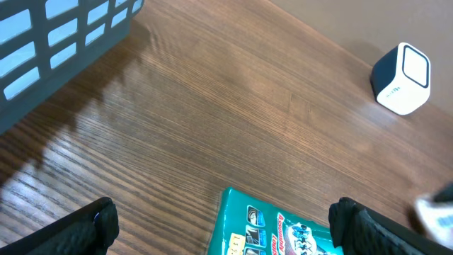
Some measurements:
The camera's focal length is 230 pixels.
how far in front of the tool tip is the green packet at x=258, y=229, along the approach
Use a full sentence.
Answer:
To be level with the green packet at x=258, y=229, the gripper must still advance 0.066 m.
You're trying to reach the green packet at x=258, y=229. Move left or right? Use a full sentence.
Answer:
Relative to the end effector, the green packet at x=258, y=229 falls on the right.
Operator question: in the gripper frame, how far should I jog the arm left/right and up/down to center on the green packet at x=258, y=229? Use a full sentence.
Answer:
Aligning the claw with the green packet at x=258, y=229 in the gripper's frame takes 0.027 m right and 0.091 m down.
